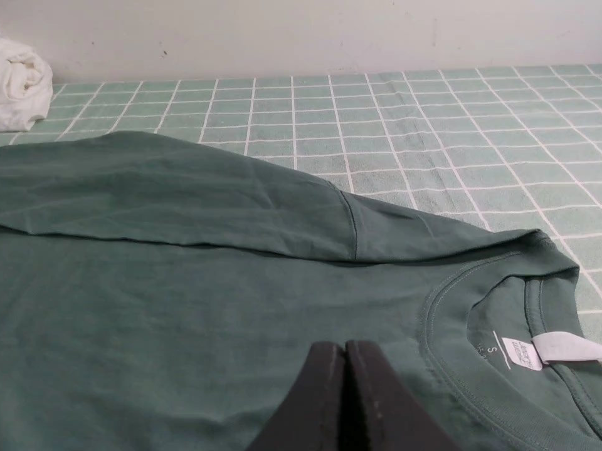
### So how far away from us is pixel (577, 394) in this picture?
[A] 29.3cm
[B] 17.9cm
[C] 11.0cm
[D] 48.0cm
A

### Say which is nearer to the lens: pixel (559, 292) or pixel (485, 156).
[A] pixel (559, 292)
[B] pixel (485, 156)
A

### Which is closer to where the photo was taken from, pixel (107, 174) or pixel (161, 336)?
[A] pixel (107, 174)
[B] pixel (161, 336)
B

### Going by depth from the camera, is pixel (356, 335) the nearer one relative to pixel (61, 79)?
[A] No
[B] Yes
B

